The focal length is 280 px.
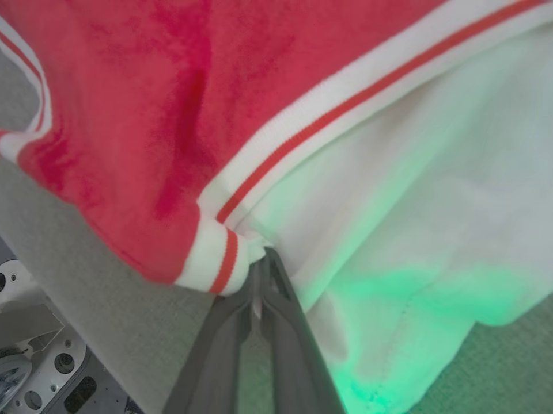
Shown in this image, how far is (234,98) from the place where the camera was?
87 millimetres

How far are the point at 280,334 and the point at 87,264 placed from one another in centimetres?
9.7

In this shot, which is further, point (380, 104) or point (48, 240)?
point (48, 240)

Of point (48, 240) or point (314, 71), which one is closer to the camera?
point (314, 71)

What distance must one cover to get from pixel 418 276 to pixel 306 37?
0.249ft

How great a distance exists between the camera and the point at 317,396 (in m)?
0.054

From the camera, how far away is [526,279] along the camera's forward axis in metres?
0.081

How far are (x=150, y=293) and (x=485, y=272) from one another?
11.3cm

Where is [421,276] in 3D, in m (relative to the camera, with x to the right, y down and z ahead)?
(0.041, 0.020, 0.084)

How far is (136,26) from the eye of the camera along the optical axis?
0.092 m

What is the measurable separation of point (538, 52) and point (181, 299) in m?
0.133

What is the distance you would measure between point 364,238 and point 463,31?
0.193 ft

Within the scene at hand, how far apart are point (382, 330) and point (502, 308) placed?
33mm

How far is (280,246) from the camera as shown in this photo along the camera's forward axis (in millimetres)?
91

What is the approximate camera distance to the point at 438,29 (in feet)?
0.244

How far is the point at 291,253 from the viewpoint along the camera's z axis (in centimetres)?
9.1

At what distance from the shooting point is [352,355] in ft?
0.291

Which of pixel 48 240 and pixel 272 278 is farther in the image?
pixel 48 240

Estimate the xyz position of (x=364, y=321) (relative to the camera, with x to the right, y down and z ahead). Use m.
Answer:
(0.027, 0.035, 0.089)

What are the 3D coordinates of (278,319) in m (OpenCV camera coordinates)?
(0.000, 0.027, 0.069)

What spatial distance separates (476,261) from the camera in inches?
3.20
